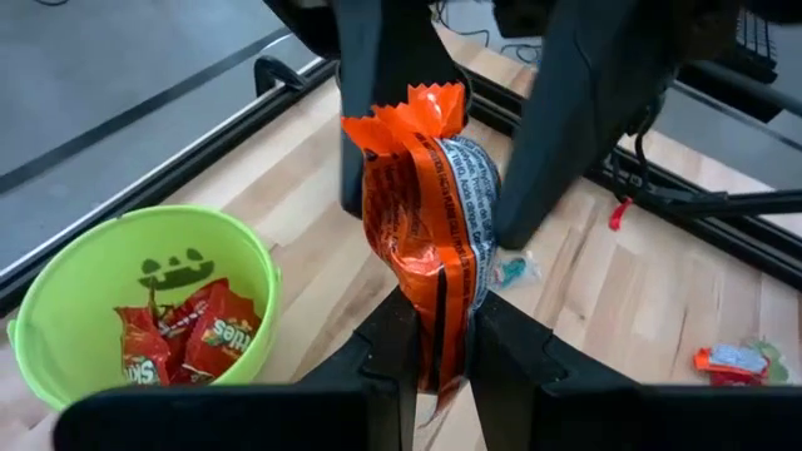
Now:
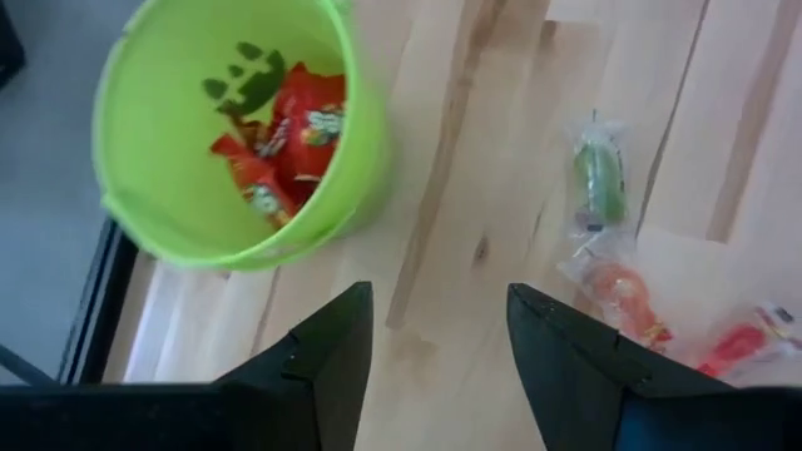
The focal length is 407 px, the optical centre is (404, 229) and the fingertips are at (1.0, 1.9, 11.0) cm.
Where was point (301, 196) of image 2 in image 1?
[174, 379]
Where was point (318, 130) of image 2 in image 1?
[216, 335]
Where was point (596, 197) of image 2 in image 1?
out of view
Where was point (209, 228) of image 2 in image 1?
[77, 377]
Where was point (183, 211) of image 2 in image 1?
[62, 352]
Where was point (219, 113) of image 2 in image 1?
[141, 284]
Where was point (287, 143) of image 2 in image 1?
[188, 334]
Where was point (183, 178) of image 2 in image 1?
[79, 325]
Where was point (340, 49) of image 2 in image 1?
[264, 290]
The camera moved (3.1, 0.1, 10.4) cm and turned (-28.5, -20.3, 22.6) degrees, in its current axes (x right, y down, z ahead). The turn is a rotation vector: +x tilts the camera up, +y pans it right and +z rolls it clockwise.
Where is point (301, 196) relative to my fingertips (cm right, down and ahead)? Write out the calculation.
Match in image 1: (174, 379)
Lens distortion: small
Without the rotation = (174, 379) rotated by (28.5, 20.3, -22.6) degrees = (372, 206)
Disparity in x = 372 - 301 = 71 px
Pixels from centre = 372 - 404 = -32 px
Depth = (focal length * move right - pixels from centre * move ahead) / disparity = (407 * 3.1 - (-32) * 10.4) / 71 = (1261.7 - (-332.8)) / 71 = 1594.5 / 71 = 22.5 cm
Right of the camera = (x - centre x) * depth / focal length = (301 - 404) * 22.5 / 407 = -5.7 cm
Down from the camera = (y - centre y) * depth / focal length = (196 - 229) * 22.5 / 407 = -1.8 cm
Offset = (right, down, depth) - fingertips = (-5.7, -1.8, 22.5) - (1.0, 1.9, 11.0) = (-6.7, -3.7, 11.5) cm
Between the fingers? no
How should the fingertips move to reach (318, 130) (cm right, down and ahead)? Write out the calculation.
Match in image 1: (216, 335)
Lens distortion: small
Without the rotation = (216, 335) rotated by (28.5, 20.3, -22.6) degrees = (384, 162)
Disparity in x = 384 - 318 = 66 px
Pixels from centre = 384 - 404 = -20 px
Depth = (focal length * move right - pixels from centre * move ahead) / disparity = (407 * 3.1 - (-20) * 10.4) / 66 = (1261.7 - (-208)) / 66 = 1469.7 / 66 = 22.3 cm
Right of the camera = (x - centre x) * depth / focal length = (318 - 404) * 22.3 / 407 = -4.7 cm
Down from the camera = (y - centre y) * depth / focal length = (130 - 229) * 22.3 / 407 = -5.4 cm
Offset = (right, down, depth) - fingertips = (-4.7, -5.4, 22.3) - (1.0, 1.9, 11.0) = (-5.7, -7.3, 11.3) cm
Between the fingers? no
